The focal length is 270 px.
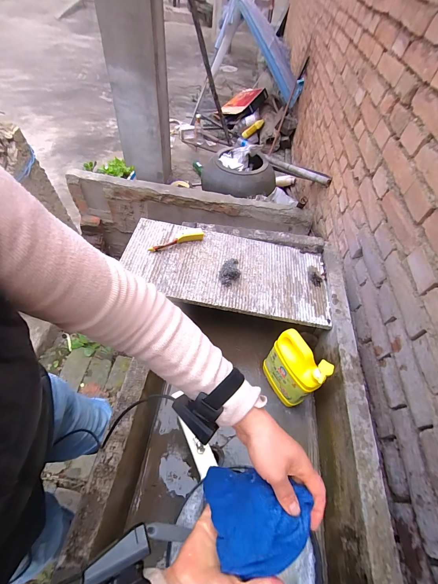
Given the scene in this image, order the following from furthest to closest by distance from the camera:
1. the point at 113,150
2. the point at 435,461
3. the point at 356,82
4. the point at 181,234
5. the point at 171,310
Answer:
1. the point at 113,150
2. the point at 356,82
3. the point at 181,234
4. the point at 435,461
5. the point at 171,310

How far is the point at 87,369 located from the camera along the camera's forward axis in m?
1.28

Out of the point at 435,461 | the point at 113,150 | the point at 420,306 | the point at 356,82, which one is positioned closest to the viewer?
the point at 435,461

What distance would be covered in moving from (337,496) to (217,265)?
609 mm

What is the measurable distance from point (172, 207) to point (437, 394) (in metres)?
1.22

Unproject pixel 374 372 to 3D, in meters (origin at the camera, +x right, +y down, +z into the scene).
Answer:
(0.410, 0.213, 0.698)

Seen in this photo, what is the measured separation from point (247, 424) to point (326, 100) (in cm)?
192.5

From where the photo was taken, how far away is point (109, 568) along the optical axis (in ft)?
0.93

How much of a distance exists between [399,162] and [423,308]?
44.2cm

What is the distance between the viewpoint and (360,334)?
79.3cm

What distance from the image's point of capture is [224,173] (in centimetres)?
156.2

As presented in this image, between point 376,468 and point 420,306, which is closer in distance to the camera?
point 376,468

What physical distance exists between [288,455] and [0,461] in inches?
10.97

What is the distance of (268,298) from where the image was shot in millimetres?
734

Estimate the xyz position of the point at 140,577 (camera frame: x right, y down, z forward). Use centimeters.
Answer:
(-8.5, 30.9, 28.7)

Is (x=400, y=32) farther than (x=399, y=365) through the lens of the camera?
Yes

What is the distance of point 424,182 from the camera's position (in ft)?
2.09

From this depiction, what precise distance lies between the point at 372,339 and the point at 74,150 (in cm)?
276.5

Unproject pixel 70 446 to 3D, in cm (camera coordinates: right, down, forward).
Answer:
(-34.7, 36.1, 62.0)

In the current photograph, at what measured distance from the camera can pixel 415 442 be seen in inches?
21.08

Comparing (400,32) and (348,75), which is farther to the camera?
(348,75)

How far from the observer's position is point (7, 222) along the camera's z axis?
17.9cm

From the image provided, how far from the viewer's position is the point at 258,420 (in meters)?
0.33
